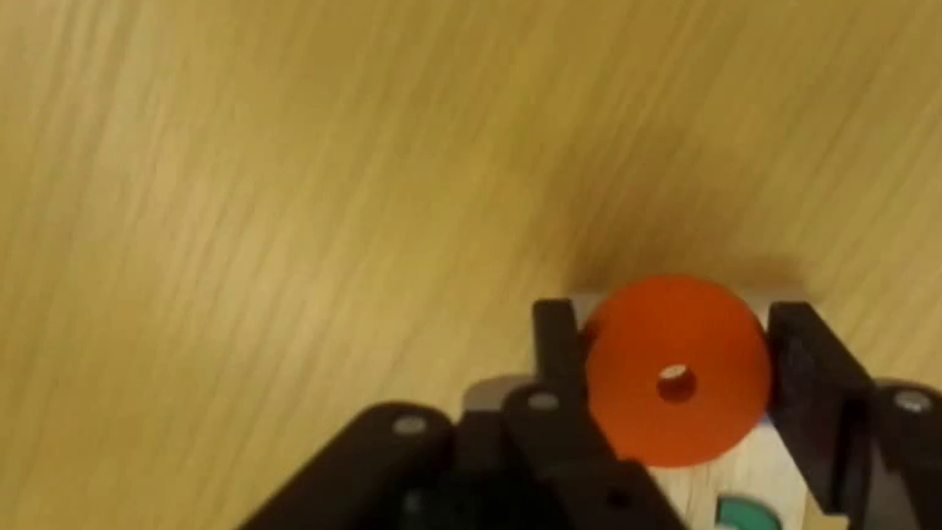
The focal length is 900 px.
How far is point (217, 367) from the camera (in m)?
0.20
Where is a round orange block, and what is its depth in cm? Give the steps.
Position in the image: (680, 358)
Edges: (669, 276), (688, 466)
Span in pixels = √((688 - 669)² + (466 - 276)²) = 191 px
Actual span ≈ 3.6 cm
Depth = focal length · actual span / span in pixels = 900 · 3.6 / 191 = 17.0 cm
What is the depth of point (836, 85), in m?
0.18
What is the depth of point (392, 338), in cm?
19.7
